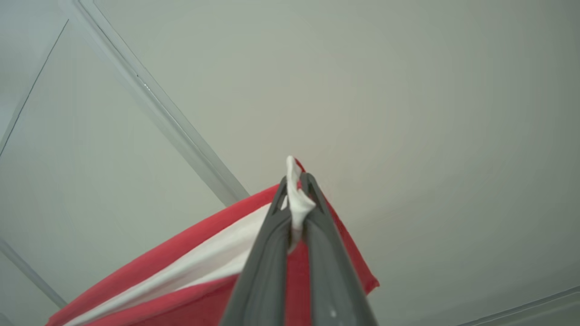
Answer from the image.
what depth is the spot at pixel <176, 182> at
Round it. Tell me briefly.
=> Its depth is about 23 inches.
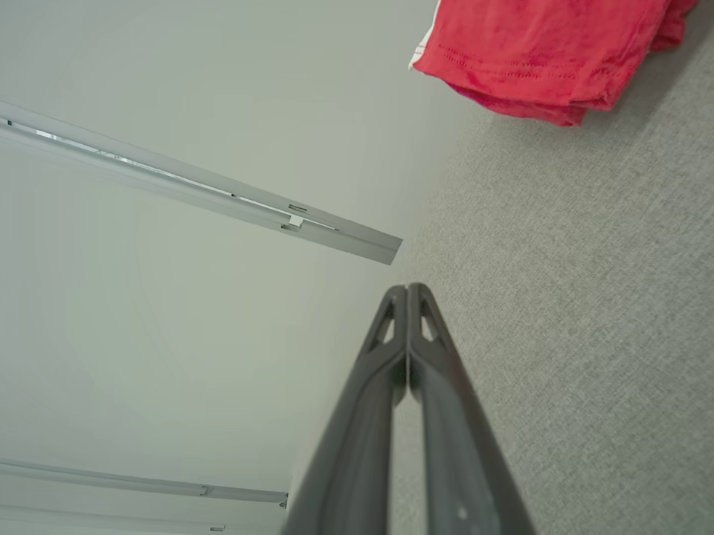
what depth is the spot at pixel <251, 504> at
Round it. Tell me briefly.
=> Its depth is about 51 inches.
